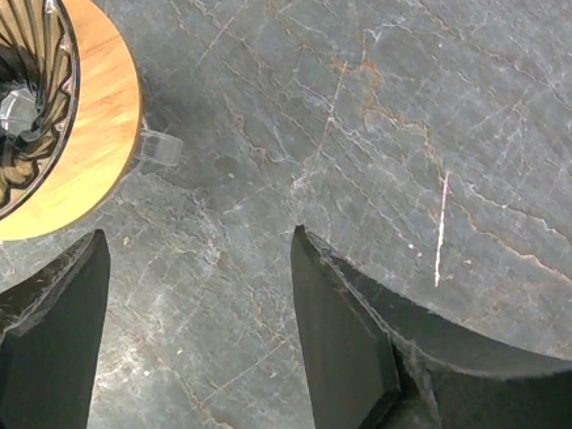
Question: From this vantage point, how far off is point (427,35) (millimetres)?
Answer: 350mm

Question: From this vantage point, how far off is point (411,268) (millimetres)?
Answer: 353mm

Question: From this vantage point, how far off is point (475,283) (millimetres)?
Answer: 358mm

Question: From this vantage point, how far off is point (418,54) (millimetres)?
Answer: 350mm

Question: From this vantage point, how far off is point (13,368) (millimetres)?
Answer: 72mm

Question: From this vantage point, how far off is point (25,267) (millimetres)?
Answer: 328mm

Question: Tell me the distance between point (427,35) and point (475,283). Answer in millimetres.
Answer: 151mm

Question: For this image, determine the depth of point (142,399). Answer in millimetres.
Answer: 338mm

